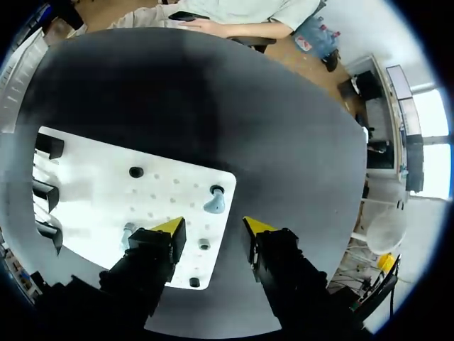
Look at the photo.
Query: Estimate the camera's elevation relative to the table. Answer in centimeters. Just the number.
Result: 15.5
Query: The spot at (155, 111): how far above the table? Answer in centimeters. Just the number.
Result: 0.0
